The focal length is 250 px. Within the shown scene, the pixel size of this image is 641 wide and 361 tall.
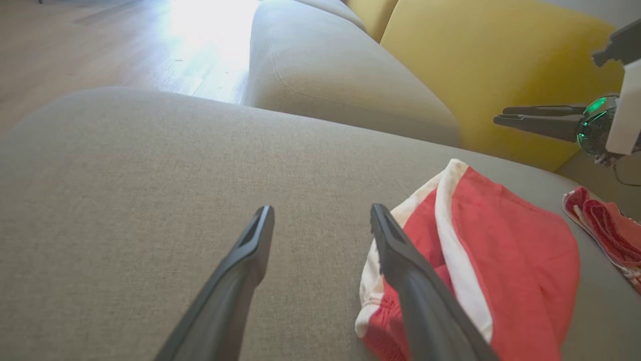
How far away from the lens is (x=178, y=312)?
13.9cm

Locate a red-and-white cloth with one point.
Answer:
[606, 225]

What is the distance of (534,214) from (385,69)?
614 mm

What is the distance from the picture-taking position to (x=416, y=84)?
769 mm

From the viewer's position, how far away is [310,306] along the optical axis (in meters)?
0.162

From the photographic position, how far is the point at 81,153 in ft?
0.679

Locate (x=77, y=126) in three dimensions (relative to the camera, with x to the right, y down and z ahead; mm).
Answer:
(-239, -48, 233)

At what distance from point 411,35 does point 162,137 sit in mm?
1243

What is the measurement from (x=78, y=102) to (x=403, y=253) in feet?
1.208

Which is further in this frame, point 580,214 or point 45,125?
point 580,214

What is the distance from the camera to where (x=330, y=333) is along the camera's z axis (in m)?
0.154

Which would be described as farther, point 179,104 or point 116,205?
point 179,104

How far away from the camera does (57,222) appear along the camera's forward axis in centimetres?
15.8

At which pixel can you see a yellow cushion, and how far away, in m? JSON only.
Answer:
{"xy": [480, 65], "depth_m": 0.732}

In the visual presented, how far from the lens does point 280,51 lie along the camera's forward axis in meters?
0.649

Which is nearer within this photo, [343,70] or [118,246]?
[118,246]

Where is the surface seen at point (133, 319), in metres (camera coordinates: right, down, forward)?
(-0.103, 0.080, 0.131)

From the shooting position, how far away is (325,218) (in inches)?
8.61

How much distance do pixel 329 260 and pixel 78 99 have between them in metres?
0.332
